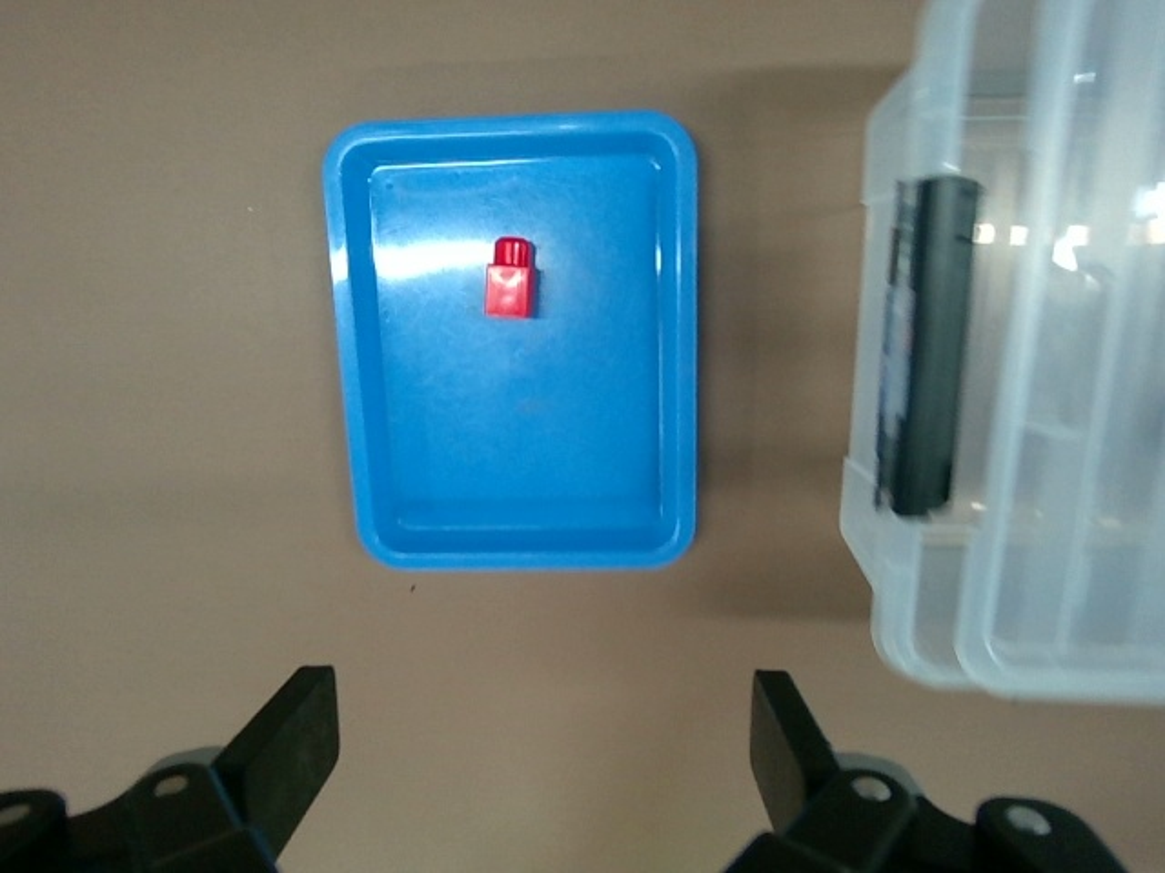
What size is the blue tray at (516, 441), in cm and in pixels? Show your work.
Physical size ≈ 32.9 cm
Edges: (509, 118), (514, 565)
Size in the image = sqrt((514 - 509)^2 + (565 - 118)^2) = 447 px
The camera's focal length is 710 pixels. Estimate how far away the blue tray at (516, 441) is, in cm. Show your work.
Depth = focal length * physical size / size in the image = 710 * 32.9 / 447 = 52.3 cm
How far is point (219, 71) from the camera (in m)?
0.509
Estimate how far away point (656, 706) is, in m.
0.610
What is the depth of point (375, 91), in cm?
50.7
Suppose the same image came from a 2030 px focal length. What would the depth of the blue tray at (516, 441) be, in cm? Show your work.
Depth = focal length * physical size / size in the image = 2030 * 32.9 / 447 = 149.4 cm
